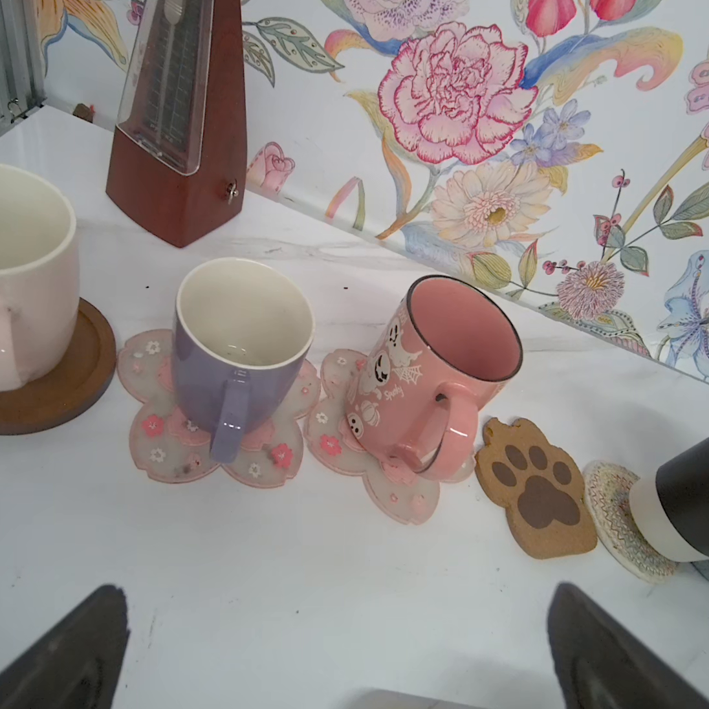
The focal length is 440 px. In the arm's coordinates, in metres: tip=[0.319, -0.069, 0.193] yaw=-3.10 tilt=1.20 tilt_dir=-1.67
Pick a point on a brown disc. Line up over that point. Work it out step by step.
Brown disc: pixel (35, 408)
Where the gripper would land: (212, 704)
Error right in the image: about -0.132 m
Error up in the image: about 0.136 m
Image right, in the arm's axes = (cos(yaw), sin(yaw)) = (cos(-3.10), sin(-3.10)) = (-0.999, -0.042)
Image up, in the arm's axes = (-sin(yaw), cos(yaw)) = (0.042, -0.999)
Move = error right * image right + error up * image up = -0.132 * (-0.999, -0.042) + 0.136 * (0.042, -0.999) = (0.138, -0.130) m
Goal = tip + move = (0.319, -0.069) + (0.138, -0.130) = (0.457, -0.199) m
Distance to move = sqrt(0.138^2 + (-0.130)^2) = 0.190 m
Already lined up (within 0.02 m)? 0.190 >= 0.02, so no
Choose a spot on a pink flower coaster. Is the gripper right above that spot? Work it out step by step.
Pink flower coaster: pixel (169, 446)
Where the gripper would land: (212, 704)
Error right in the image: about -0.052 m
Error up in the image: about 0.132 m
Image right, in the arm's axes = (cos(yaw), sin(yaw)) = (cos(-3.10), sin(-3.10)) = (-0.999, -0.042)
Image up, in the arm's axes = (-sin(yaw), cos(yaw)) = (0.042, -0.999)
Move = error right * image right + error up * image up = -0.052 * (-0.999, -0.042) + 0.132 * (0.042, -0.999) = (0.057, -0.130) m
Goal = tip + move = (0.319, -0.069) + (0.057, -0.130) = (0.376, -0.199) m
Distance to move = sqrt(0.057^2 + (-0.130)^2) = 0.142 m
Lined up (within 0.02 m)? 0.142 >= 0.02, so no
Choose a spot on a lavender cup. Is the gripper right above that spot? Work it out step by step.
Lavender cup: pixel (212, 367)
Where the gripper would land: (212, 704)
Error right in the image: about -0.035 m
Error up in the image: about 0.138 m
Image right, in the arm's axes = (cos(yaw), sin(yaw)) = (cos(-3.10), sin(-3.10)) = (-0.999, -0.042)
Image up, in the arm's axes = (-sin(yaw), cos(yaw)) = (0.042, -0.999)
Move = error right * image right + error up * image up = -0.035 * (-0.999, -0.042) + 0.138 * (0.042, -0.999) = (0.041, -0.136) m
Goal = tip + move = (0.319, -0.069) + (0.041, -0.136) = (0.360, -0.205) m
Distance to move = sqrt(0.041^2 + (-0.136)^2) = 0.142 m
Lined up (within 0.02 m)? 0.142 >= 0.02, so no
